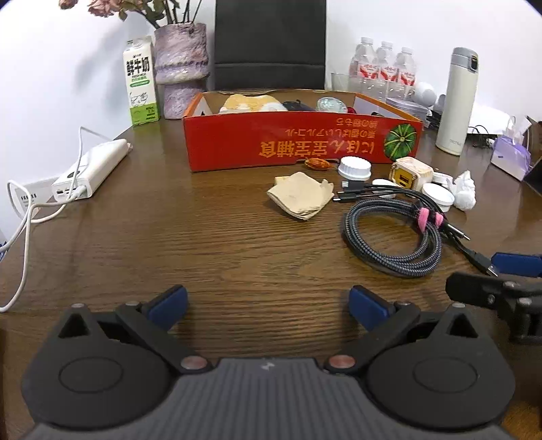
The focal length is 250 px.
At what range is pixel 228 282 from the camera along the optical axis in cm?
16.8

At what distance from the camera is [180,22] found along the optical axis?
0.390 m

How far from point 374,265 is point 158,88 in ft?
2.028

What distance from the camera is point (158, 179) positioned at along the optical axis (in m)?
0.288

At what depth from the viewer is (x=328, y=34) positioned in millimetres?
516

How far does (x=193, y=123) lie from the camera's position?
254 mm

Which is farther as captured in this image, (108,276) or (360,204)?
(360,204)

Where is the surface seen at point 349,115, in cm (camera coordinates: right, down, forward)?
(9.5, -13.4, 27.4)

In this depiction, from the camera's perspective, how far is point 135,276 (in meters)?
0.168

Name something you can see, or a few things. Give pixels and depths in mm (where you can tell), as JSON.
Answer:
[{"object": "white power bank", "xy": [89, 169], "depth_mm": 263}, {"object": "coiled braided cable", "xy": [393, 237]}, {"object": "milk carton", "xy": [140, 82], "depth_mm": 477}, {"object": "red cardboard box", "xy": [298, 144], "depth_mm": 291}, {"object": "folded brown napkin", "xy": [300, 195], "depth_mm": 227}, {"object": "purple vase", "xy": [181, 68], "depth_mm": 455}]

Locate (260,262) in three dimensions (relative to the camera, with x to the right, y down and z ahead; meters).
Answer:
(-0.007, 0.026, 0.182)

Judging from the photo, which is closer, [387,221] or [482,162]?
[387,221]

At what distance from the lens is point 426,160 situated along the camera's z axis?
359 millimetres

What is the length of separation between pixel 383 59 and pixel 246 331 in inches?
28.84

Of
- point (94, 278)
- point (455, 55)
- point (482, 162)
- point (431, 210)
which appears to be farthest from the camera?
point (482, 162)

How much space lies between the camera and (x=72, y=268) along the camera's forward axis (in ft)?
0.556

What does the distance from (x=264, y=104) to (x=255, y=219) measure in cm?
25.7

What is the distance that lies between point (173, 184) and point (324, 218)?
0.174m
